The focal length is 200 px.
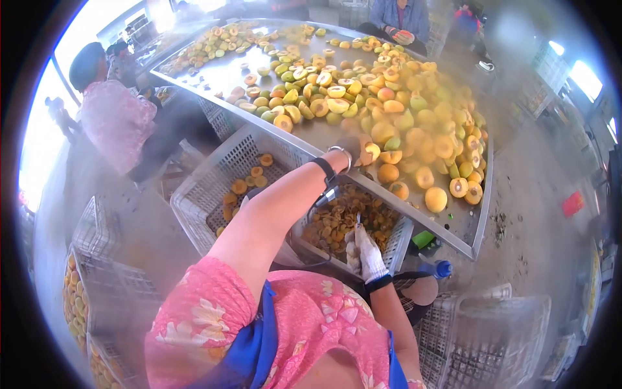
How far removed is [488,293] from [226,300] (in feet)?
3.353

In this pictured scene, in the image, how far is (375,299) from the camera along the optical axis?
1.307 ft

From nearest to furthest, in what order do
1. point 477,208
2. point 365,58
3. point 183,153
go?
point 477,208, point 365,58, point 183,153

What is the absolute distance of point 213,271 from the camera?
174 mm

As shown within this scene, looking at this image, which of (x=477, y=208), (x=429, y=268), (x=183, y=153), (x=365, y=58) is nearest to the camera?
(x=477, y=208)

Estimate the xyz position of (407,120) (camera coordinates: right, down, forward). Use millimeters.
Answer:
(268, -225, 538)

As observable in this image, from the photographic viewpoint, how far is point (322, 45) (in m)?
0.988

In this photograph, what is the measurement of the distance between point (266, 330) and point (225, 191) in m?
0.849

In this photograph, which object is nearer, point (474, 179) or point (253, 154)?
point (474, 179)

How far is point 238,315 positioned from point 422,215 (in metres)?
0.417

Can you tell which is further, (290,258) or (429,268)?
(429,268)

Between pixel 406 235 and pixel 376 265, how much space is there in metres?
0.236

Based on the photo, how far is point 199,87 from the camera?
0.732 m

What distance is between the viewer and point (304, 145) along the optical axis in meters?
0.525

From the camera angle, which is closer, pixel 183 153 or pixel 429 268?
pixel 429 268

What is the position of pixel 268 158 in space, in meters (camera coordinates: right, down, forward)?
(-0.264, -0.177, 0.977)

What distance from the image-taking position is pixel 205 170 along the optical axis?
2.376 feet

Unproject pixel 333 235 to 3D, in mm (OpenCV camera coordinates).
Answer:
(50, 164, 765)

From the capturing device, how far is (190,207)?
28.69 inches

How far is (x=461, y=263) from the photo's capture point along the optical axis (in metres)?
0.790

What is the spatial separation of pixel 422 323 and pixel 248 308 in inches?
33.28

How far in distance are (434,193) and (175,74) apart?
145.6cm

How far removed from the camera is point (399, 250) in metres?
0.581
